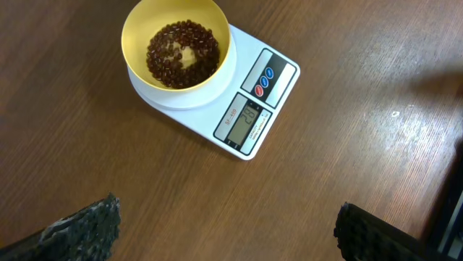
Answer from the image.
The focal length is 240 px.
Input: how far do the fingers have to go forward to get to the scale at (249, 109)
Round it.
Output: Around 0.22 meters to go.
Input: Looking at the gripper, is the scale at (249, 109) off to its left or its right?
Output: Confirmed: right.
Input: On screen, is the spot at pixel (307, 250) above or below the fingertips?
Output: In the image, the spot at pixel (307, 250) is below the fingertips.
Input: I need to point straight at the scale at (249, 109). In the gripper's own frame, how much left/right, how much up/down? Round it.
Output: Move 0.02 meters right and 0.04 meters down.
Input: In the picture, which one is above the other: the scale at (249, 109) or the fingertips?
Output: In the picture, the scale at (249, 109) is above the fingertips.
